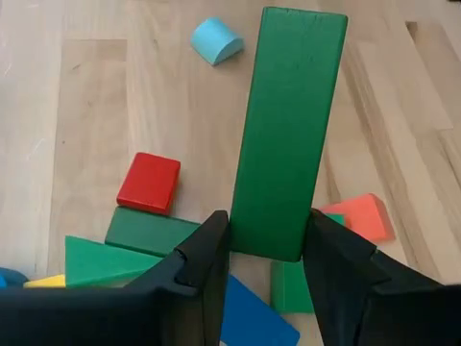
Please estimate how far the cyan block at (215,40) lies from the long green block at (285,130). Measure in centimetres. It comes to 18.8 centimetres.
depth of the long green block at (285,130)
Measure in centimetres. The depth is 8.9 centimetres.
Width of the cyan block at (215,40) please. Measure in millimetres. Something like 36 millimetres.
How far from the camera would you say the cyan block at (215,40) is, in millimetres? It's roughly 249 millimetres from the lens.
